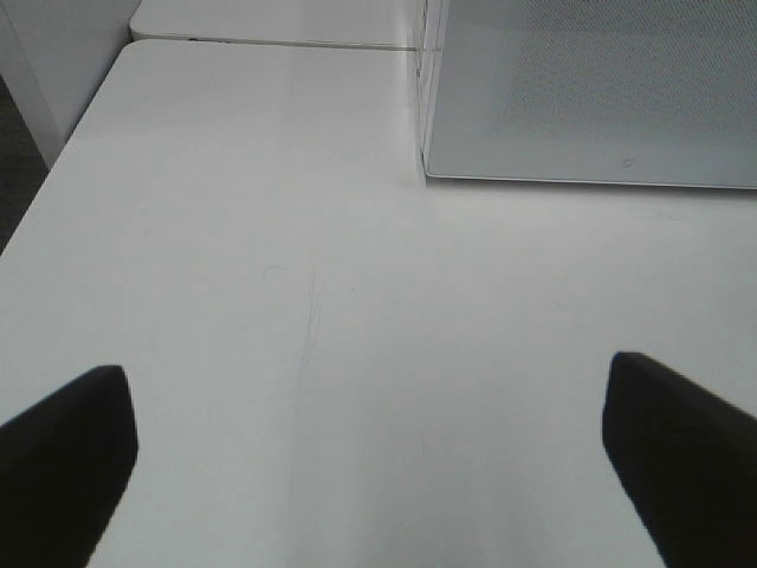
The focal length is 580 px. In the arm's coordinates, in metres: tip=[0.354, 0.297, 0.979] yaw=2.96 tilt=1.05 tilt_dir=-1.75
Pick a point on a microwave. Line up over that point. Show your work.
Microwave: pixel (597, 91)
Going straight down, the gripper lands: below the image
Gap right in the image: about 0.173 m
Gap up in the image: about 0.333 m
Image right, in the arm's axes = (cos(yaw), sin(yaw)) = (cos(2.96), sin(2.96)) = (-0.984, 0.181)
Image up, in the arm's axes = (-sin(yaw), cos(yaw)) = (-0.181, -0.984)
Move = gap right * image right + gap up * image up = 0.173 * (-0.984, 0.181) + 0.333 * (-0.181, -0.984) = (-0.231, -0.296) m
Goal = tip + move = (0.354, 0.297) + (-0.231, -0.296) = (0.123, 0.001) m
Distance to move = sqrt((-0.231)^2 + (-0.296)^2) = 0.375 m
Lined up already (within 0.02 m)? 0.375 >= 0.02, so no
